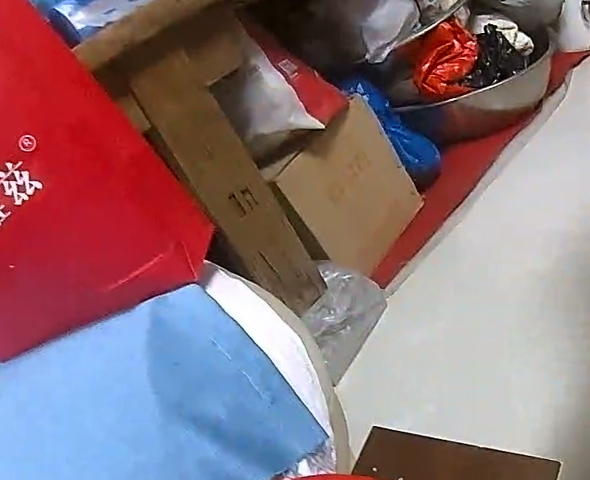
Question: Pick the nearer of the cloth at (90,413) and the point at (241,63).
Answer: the cloth at (90,413)

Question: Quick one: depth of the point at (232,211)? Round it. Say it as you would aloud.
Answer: seventy-three centimetres

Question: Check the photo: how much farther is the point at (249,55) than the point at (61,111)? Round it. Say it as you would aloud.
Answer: forty-one centimetres

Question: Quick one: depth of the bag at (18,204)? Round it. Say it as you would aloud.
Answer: thirty-eight centimetres

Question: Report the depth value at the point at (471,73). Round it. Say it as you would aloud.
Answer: one hundred nine centimetres

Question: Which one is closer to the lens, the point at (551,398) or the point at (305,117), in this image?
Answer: the point at (551,398)

